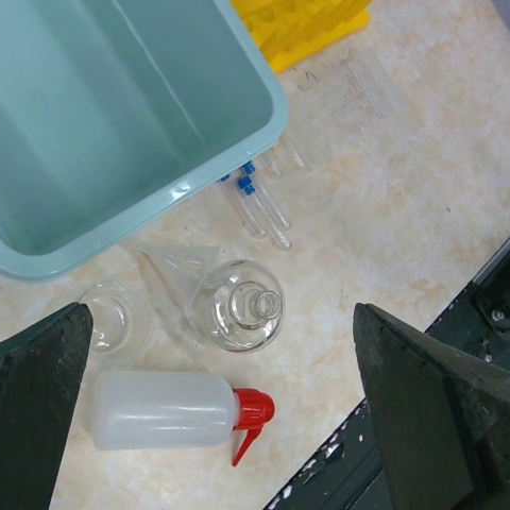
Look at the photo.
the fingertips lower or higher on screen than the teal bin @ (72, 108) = Lower
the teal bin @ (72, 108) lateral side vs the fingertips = Left
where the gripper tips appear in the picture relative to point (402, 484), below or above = Above
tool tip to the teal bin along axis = 27 cm
